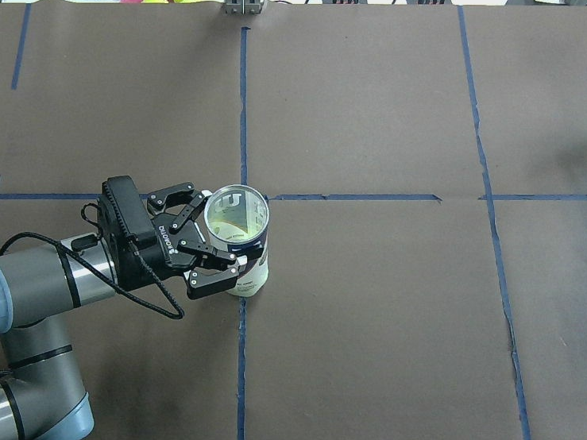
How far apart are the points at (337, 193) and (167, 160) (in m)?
0.286
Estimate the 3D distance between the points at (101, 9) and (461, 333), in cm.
85.3
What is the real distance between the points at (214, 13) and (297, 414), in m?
0.731
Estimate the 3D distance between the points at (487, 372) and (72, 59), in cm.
86.0
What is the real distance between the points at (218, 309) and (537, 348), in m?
0.472
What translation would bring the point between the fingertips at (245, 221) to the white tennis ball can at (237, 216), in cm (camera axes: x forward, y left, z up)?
5.4, 1.1, 1.1
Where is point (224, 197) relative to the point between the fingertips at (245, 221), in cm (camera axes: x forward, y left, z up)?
0.7, 2.6, 3.1
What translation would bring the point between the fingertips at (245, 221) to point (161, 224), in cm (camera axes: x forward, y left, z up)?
-3.8, 9.6, -0.6
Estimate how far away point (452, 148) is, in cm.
93.1
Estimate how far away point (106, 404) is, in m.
0.787
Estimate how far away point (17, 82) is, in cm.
97.4
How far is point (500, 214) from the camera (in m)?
0.889
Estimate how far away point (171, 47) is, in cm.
100.6
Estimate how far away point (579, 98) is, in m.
0.976
